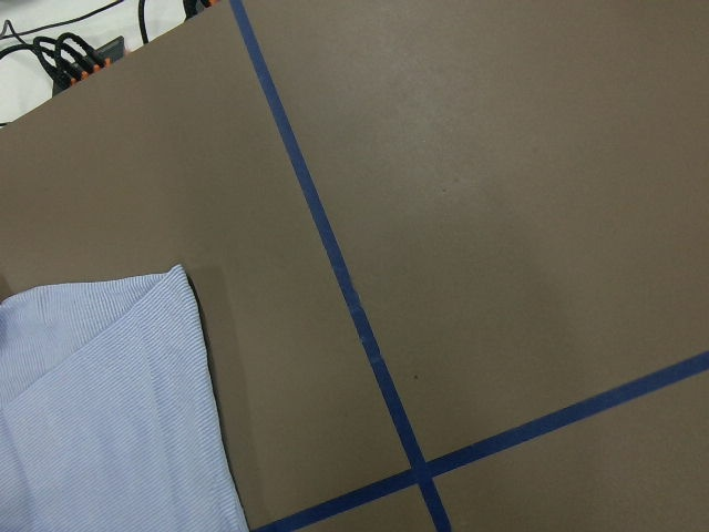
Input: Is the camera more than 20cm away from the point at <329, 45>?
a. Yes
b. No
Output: a.
